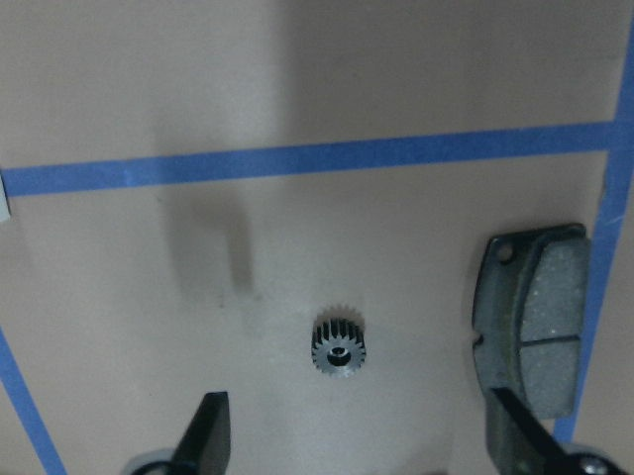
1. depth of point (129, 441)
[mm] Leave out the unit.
213
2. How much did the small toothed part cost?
The photo doesn't show its price, so I can't tell.
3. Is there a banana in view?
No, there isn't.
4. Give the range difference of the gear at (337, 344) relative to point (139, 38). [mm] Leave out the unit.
37
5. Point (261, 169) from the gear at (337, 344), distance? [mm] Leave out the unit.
73
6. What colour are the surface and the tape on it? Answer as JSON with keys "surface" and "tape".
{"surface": "greyish beige", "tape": "blue"}
